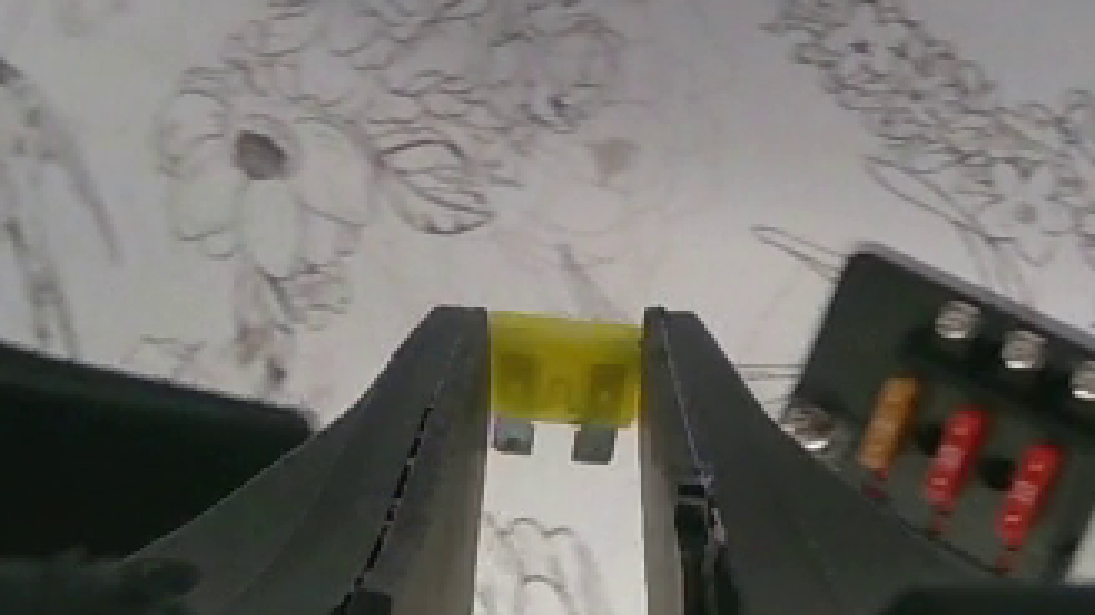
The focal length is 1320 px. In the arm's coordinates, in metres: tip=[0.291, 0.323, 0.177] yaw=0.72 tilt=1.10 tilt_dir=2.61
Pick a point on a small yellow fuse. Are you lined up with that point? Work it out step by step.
Small yellow fuse: pixel (562, 369)
Going straight down, the gripper lands at: (545, 344)
Error right in the picture ≈ 0.002 m
Error up in the picture ≈ -0.003 m
Picture right, in the arm's axes = (cos(yaw), sin(yaw)) = (cos(0.72), sin(0.72)) = (0.752, 0.659)
Picture up, in the arm's axes = (-sin(yaw), cos(yaw)) = (-0.659, 0.752)
Move = error right · picture right + error up · picture up = 0.002 · (0.752, 0.659) + (-0.003) · (-0.659, 0.752) = (0.003, -0.001) m
Target = tip + move = (0.291, 0.323) + (0.003, -0.001) = (0.294, 0.322) m
Distance to move = √(0.003² + (-0.001)²) = 0.003 m
Lined up (within 0.02 m)? 0.003 < 0.02, so yes
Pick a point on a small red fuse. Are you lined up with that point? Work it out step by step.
Small red fuse: pixel (963, 436)
Going straight down, the gripper lands at: (545, 344)
Error right in the picture ≈ 0.008 m
Error up in the picture ≈ -0.017 m
Picture right, in the arm's axes = (cos(yaw), sin(yaw)) = (cos(0.72), sin(0.72)) = (0.752, 0.659)
Picture up, in the arm's axes = (-sin(yaw), cos(yaw)) = (-0.659, 0.752)
Move = error right · picture right + error up · picture up = 0.008 · (0.752, 0.659) + (-0.017) · (-0.659, 0.752) = (0.017, -0.008) m
Target = tip + move = (0.291, 0.323) + (0.017, -0.008) = (0.308, 0.315) m
Distance to move = √(0.017² + (-0.008)²) = 0.019 m
Lined up (within 0.02 m)? 0.019 < 0.02, so yes
